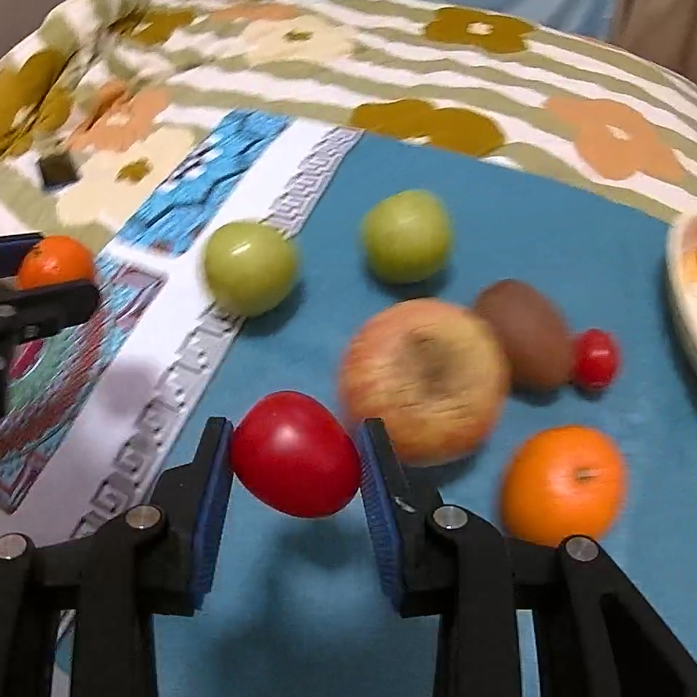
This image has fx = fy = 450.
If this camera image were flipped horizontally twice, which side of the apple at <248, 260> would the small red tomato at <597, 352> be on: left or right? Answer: right
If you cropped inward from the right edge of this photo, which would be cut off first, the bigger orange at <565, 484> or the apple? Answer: the bigger orange
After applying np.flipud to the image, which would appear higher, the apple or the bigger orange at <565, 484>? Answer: the bigger orange
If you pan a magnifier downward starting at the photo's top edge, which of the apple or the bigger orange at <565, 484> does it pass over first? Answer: the apple
